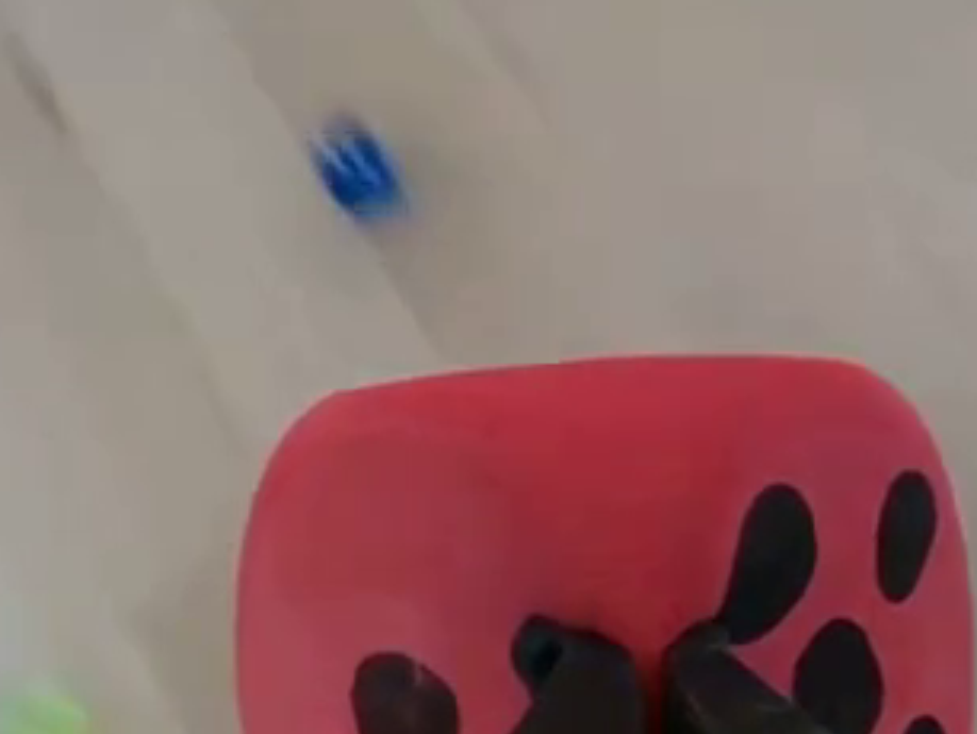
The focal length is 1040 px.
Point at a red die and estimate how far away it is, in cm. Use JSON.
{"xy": [656, 493], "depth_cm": 10.9}
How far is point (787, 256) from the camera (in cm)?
21.6
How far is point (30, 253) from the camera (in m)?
0.25
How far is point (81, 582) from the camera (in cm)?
24.2
